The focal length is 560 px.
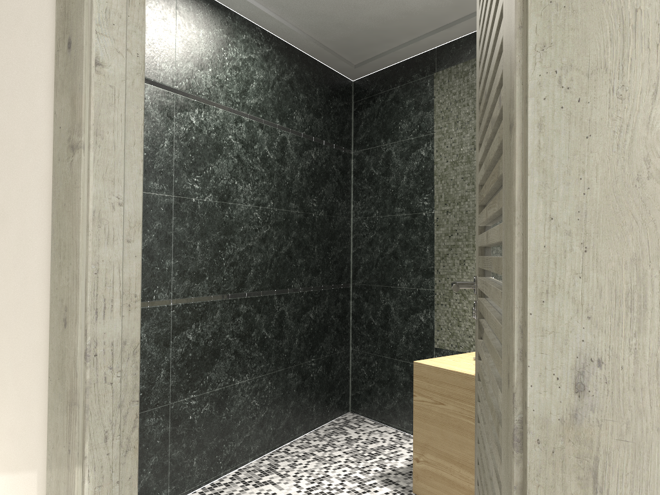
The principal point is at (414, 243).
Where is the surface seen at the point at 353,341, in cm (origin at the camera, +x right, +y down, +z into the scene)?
(-51, 82, 472)

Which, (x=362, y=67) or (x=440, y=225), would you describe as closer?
(x=440, y=225)

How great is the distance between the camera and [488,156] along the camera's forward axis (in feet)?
4.64

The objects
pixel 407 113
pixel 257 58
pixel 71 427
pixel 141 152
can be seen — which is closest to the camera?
pixel 71 427

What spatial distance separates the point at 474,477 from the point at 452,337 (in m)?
1.16

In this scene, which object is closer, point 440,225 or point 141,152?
point 141,152

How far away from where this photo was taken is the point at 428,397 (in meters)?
3.04

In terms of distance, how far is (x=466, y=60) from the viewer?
3.77 m

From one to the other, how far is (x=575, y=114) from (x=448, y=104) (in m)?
3.27

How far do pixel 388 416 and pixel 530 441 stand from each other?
12.3 feet

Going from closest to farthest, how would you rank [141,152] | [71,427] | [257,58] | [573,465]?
[573,465], [71,427], [141,152], [257,58]

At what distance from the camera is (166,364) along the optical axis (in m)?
2.95

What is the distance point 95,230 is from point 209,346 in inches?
78.0

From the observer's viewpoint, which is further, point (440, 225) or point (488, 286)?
point (440, 225)

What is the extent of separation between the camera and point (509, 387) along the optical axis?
94 cm

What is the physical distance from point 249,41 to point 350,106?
4.30 ft

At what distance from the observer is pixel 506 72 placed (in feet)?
3.31

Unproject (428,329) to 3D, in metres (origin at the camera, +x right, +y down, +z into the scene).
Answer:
(0.10, 0.61, 4.01)

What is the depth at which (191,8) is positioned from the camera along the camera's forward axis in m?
3.11

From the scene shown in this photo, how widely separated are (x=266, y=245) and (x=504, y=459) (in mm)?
2963

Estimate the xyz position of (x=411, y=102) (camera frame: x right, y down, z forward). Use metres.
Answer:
(-0.02, -1.05, 4.20)

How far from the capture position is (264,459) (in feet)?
11.9

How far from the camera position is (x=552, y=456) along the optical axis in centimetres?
73
